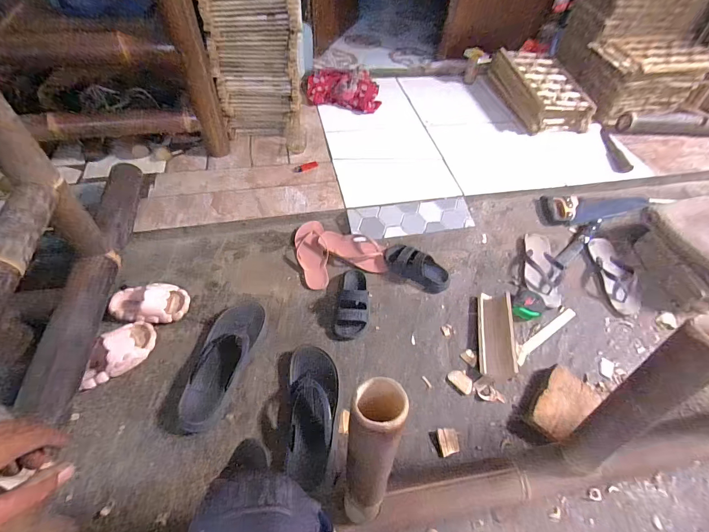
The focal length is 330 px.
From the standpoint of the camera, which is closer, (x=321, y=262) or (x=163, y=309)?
(x=163, y=309)

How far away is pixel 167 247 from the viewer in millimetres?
898

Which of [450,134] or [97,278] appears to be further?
[450,134]

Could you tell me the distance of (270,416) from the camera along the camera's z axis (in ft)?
2.281

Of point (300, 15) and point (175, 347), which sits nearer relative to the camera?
point (175, 347)

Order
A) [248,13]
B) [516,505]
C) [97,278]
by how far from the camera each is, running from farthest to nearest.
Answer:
[248,13] > [97,278] > [516,505]

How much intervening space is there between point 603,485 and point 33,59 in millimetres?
1774

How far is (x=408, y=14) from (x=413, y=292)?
1379 mm

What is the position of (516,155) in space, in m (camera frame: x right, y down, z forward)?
(0.594, -0.407, 1.202)

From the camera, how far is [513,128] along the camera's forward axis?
127.2cm

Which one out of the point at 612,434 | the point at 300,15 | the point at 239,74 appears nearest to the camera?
the point at 612,434

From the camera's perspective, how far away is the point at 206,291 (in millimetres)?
853

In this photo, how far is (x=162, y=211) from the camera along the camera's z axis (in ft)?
3.060

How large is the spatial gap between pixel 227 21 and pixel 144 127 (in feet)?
1.469

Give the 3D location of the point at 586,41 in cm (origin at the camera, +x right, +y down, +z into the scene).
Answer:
(90.8, -87.7, 128.0)

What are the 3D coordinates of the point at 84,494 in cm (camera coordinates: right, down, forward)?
(-48.7, 41.2, 59.1)

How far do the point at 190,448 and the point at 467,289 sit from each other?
76.0 cm

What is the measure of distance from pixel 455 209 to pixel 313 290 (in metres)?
0.512

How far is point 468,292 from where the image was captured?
92.0 centimetres

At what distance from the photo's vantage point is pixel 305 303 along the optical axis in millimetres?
858

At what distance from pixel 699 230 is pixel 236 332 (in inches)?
49.00

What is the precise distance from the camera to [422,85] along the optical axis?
55.35 inches

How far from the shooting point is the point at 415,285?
0.901m
